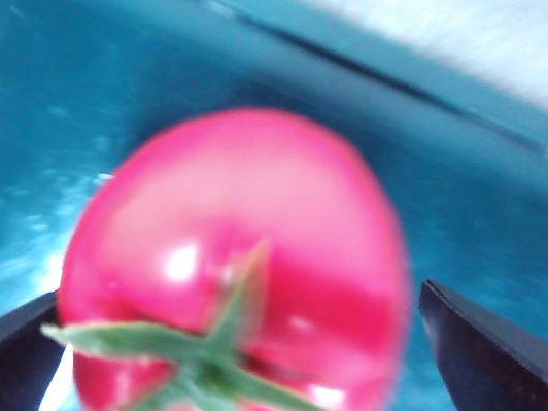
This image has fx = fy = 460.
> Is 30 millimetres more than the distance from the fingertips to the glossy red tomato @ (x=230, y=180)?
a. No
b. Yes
a
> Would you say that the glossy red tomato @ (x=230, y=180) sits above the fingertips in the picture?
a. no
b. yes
b
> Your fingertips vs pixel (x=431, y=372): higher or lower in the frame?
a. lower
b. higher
b
